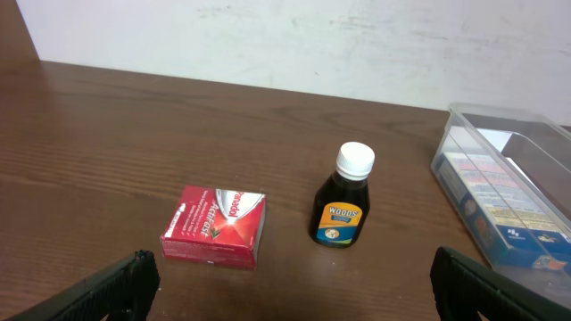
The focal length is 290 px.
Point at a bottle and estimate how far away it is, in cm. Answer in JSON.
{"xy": [342, 205], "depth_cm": 26.2}
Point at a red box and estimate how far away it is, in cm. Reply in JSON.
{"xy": [212, 232], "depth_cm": 26.1}
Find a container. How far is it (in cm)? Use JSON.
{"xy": [500, 165], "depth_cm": 28.4}
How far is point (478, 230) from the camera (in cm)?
31.1
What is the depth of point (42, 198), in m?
0.313
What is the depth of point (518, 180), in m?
0.263
